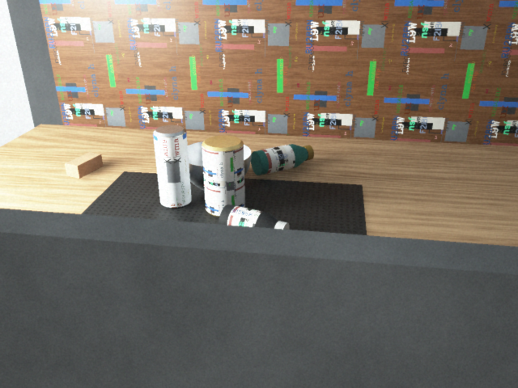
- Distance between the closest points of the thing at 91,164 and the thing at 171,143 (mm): 204
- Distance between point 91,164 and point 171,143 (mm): 275
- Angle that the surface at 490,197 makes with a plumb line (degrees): 90
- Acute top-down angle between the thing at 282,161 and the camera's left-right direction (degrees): 28
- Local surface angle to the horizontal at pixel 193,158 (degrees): 70
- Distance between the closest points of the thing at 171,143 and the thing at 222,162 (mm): 31
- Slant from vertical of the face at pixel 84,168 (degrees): 1
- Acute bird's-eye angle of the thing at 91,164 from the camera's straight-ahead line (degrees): 25
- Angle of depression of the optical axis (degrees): 26
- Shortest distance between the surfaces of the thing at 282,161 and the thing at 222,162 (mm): 106
